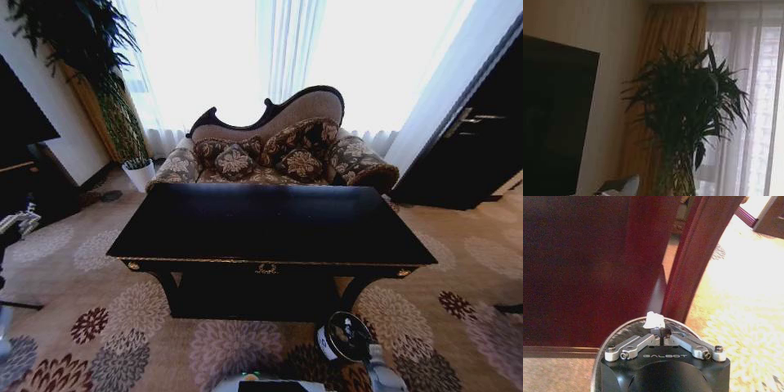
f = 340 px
Q: Find the distance between point (655,72) and the potted plant at (683,115). Don't use digits.
A: one foot
Q: Find the distance between point (551,125) and point (689,166). Don't use digits.
A: three feet
Q: Find the distance between point (573,187) and point (775,103). Don't use digits.
A: five feet
Q: Find the distance between point (679,108) and point (639,66). Don't use digits.
A: three feet
Q: Depth estimate for the potted plant at (683,115), please. Don't use digits.
A: six feet
Q: From the camera, how far is point (689,166)? Don't use digits.
A: six feet
